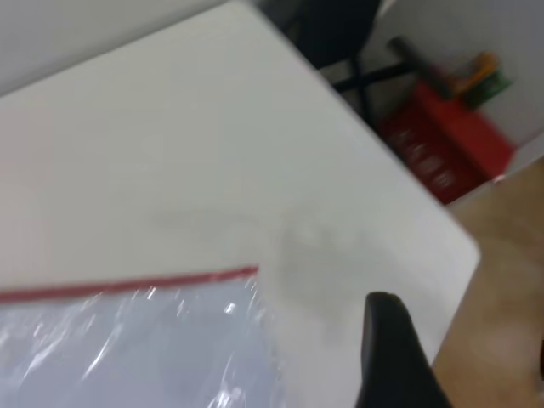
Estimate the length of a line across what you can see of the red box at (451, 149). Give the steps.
Physical span: about 36.1 cm
Opposite edges: (405, 103), (485, 182)
Span in pixels = sqrt((485 - 405)^2 + (182 - 103)^2) = 112 px
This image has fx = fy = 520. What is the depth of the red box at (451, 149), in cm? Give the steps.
Depth = focal length * physical span / span in pixels = 520 * 36.1 / 112 = 167.6 cm
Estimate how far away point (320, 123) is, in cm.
85.5
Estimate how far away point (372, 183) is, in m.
0.86
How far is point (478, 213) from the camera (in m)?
2.41
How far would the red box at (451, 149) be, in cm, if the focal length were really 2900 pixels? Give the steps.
Depth = focal length * physical span / span in pixels = 2900 * 36.1 / 112 = 934.7 cm
